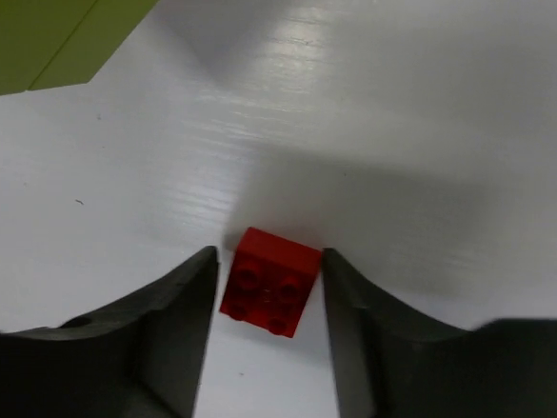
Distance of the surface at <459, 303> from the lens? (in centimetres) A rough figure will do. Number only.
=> 15
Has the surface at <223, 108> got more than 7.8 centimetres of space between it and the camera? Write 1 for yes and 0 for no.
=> 1
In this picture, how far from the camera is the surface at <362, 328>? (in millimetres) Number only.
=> 74
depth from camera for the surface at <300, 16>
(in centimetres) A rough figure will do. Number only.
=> 12
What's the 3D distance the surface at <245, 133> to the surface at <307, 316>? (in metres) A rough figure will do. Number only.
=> 0.08
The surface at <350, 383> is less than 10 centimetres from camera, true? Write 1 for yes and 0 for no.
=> 1
